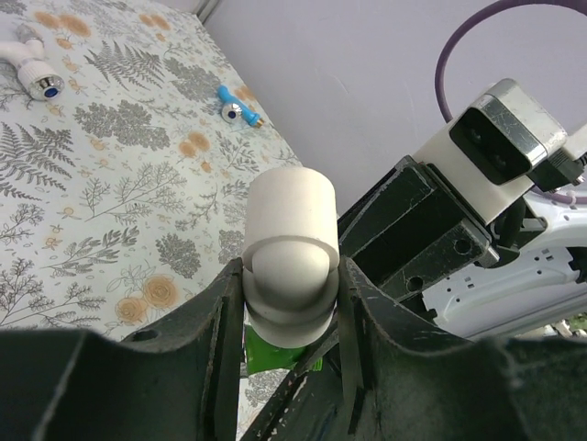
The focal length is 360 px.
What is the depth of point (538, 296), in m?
0.76
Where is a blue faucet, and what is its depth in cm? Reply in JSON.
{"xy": [253, 118], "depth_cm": 73.2}
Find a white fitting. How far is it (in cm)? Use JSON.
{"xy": [290, 256], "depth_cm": 12.1}
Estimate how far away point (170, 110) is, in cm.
58.3
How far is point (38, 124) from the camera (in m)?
0.40
